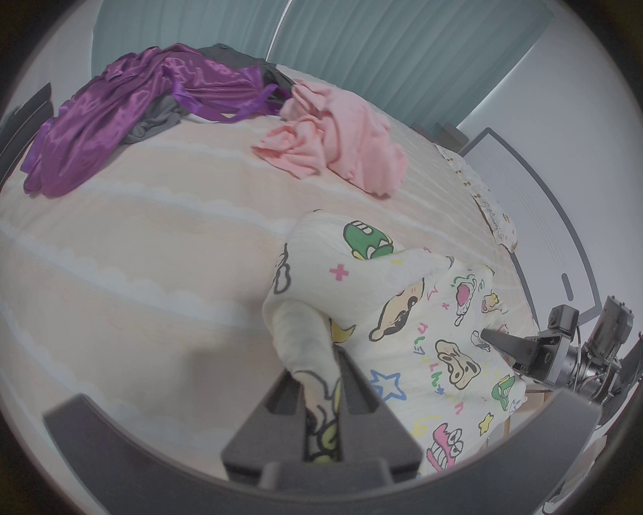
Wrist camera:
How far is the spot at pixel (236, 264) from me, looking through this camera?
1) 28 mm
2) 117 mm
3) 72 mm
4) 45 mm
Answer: 2
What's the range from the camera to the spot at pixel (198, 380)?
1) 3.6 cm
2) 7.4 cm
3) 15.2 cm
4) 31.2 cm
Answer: 2
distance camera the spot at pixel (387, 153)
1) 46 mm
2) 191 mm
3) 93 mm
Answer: 2
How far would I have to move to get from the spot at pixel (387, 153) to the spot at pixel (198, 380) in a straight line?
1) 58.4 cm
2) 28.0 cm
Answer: 2
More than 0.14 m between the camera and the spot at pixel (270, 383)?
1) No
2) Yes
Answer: 1
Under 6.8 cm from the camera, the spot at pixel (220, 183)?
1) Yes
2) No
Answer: 2
